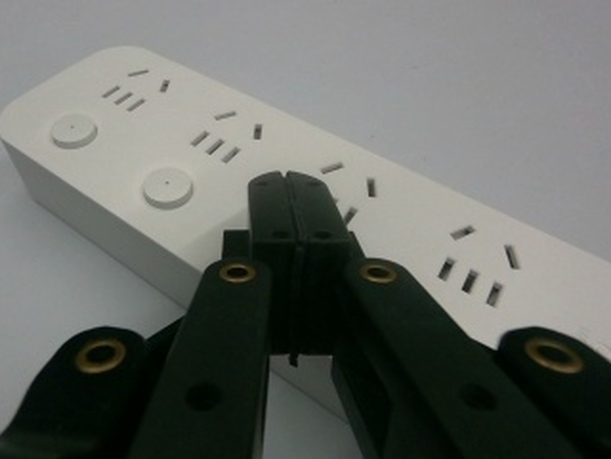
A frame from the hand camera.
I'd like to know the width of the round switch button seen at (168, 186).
Approximately 1.4cm
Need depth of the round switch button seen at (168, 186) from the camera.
Approximately 12.1cm
